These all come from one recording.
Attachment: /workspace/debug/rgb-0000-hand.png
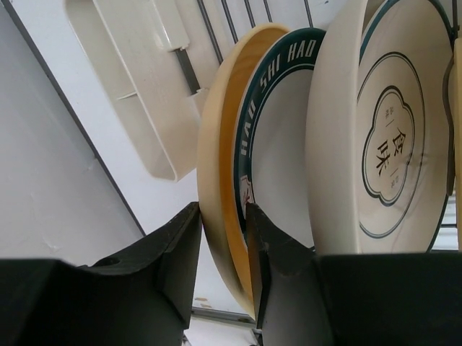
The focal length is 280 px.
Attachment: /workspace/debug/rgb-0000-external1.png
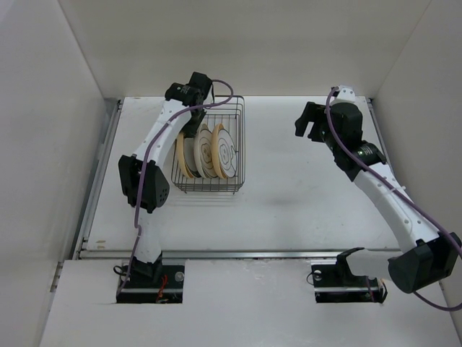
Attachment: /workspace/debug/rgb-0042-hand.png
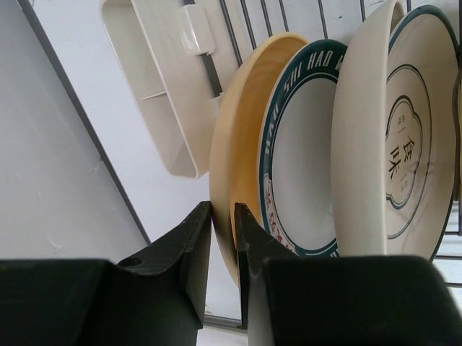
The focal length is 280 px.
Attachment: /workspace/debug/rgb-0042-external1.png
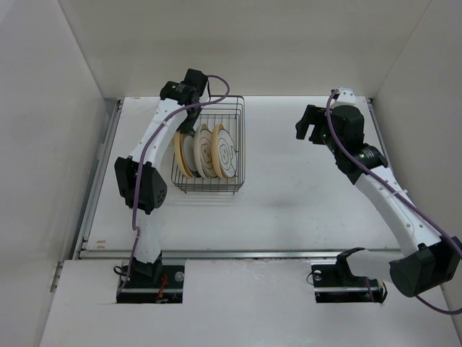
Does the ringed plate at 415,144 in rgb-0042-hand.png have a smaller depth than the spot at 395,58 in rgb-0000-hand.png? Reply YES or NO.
NO
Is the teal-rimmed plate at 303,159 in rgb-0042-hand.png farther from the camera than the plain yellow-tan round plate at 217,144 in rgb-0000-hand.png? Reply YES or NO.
YES
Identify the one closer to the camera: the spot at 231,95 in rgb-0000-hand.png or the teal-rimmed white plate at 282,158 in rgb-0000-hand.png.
The spot at 231,95 in rgb-0000-hand.png
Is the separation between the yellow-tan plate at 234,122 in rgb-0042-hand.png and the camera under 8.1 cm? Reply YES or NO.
NO
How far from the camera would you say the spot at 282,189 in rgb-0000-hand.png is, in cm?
19.0 cm
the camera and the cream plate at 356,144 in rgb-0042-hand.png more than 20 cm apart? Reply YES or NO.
NO
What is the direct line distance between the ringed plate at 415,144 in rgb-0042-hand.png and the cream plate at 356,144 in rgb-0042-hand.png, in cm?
13.1 cm
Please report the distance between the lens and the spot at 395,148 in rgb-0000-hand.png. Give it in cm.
18.7 cm
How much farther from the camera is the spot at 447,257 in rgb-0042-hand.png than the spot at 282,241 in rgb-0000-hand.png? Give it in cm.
20.8 cm
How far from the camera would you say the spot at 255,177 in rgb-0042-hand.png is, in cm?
16.6 cm
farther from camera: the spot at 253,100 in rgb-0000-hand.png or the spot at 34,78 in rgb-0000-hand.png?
The spot at 34,78 in rgb-0000-hand.png
